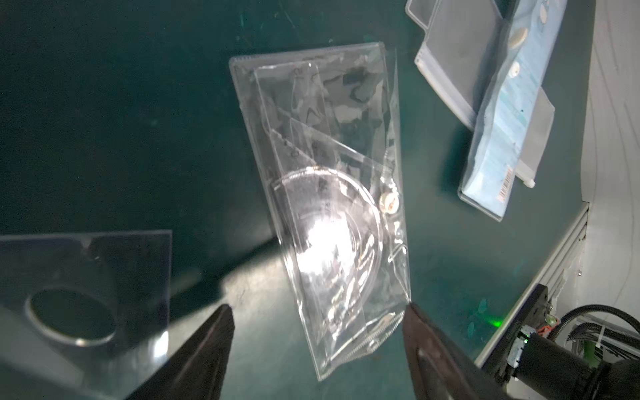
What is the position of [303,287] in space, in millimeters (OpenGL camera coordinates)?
(-7, -49, -126)

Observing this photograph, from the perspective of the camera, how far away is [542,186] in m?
0.284

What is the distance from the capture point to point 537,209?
0.943 feet

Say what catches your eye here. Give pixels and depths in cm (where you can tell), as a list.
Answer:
- white snap button (389, 200): 14.9 cm
- loose clear set square (86, 277)
- clear plastic ruler-set pouch (329, 208)

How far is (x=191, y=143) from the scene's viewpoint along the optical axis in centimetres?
8.9

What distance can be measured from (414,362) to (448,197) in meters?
0.133

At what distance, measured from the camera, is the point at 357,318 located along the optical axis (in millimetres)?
152

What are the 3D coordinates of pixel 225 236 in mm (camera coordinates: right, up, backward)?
(-41, -18, -101)

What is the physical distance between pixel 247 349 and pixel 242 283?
0.035 metres

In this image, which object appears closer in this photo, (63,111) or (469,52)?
(63,111)

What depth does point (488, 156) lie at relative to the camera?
18.5cm

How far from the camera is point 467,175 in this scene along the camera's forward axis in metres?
0.179

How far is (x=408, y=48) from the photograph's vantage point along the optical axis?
13.7 centimetres

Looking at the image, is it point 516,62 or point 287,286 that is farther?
point 516,62

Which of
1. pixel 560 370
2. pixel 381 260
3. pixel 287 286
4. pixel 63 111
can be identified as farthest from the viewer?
pixel 560 370

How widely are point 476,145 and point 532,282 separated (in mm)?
287

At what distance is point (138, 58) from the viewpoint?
0.077m

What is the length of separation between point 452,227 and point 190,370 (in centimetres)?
20.2
